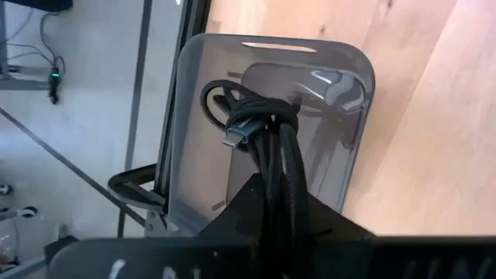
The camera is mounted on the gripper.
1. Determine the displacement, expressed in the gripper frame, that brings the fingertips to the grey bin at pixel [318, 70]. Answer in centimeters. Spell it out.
Right: five centimetres, up: four centimetres, forward: fourteen centimetres.
